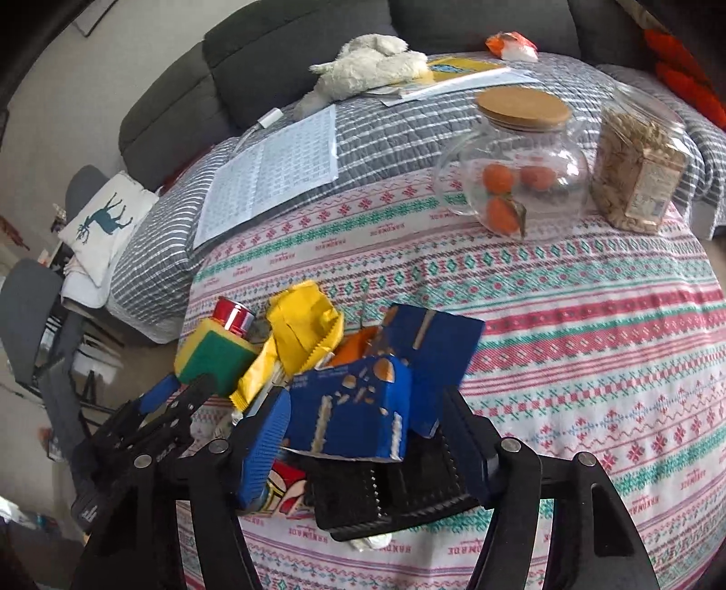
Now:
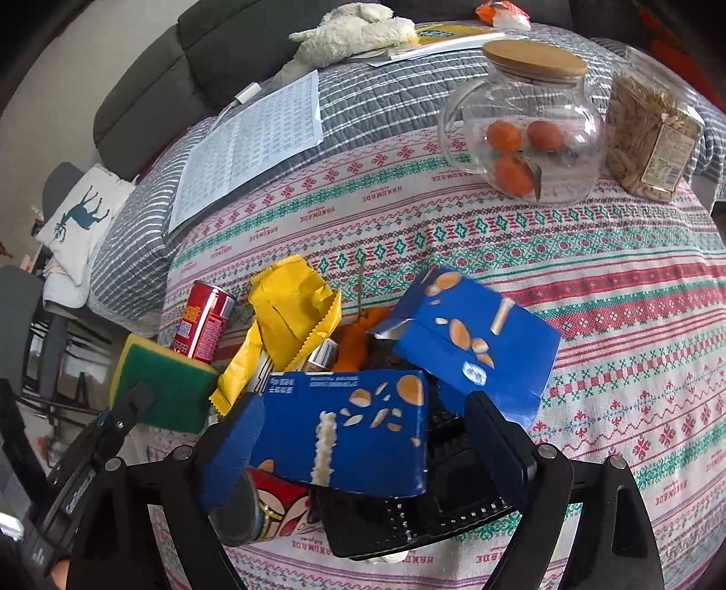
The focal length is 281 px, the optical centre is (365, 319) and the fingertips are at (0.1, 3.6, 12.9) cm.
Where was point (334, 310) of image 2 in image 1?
[337, 329]
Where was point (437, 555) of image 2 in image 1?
[414, 545]
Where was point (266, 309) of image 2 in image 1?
[281, 325]
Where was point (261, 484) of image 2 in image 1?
[273, 466]
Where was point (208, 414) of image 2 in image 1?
[225, 411]
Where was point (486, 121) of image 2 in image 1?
[482, 165]
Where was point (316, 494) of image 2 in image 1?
[312, 481]
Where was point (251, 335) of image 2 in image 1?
[268, 347]
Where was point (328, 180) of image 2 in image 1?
[341, 214]
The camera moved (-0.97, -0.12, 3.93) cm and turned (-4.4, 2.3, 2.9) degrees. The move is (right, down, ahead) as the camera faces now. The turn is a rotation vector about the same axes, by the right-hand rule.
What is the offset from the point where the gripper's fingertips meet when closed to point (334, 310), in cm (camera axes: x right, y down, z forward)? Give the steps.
Match in image 1: (337, 329)
Lens distortion: small
With the camera's turn undone = (337, 329) rotated by (4.4, -2.3, -2.9) degrees = (326, 309)
Shift in x = 326 - 334 = -8 px, too small to triangulate
Depth: about 17.4 cm
Right of the camera = (x - centre x) * depth / focal length = (334 - 365) * 17.4 / 281 = -1.9 cm
Down from the camera = (y - centre y) * depth / focal length = (310 - 319) * 17.4 / 281 = -0.6 cm
From the fingertips = (right, down, depth) - fingertips = (-1.9, -0.6, 17.4) - (0.1, 3.6, 12.9) = (-2.0, -4.2, 4.5) cm
Between the fingers? no
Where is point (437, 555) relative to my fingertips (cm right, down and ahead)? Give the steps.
Match in image 1: (414, 545)
Lens distortion: too large to triangulate
Depth: about 13.1 cm
Right of the camera: about 4.7 cm
Down from the camera: about 15.5 cm
From the fingertips = (right, down, depth) - fingertips = (4.7, 15.5, 13.1) - (0.1, 3.6, 12.9) = (4.6, 11.9, 0.2) cm
Between the fingers? no
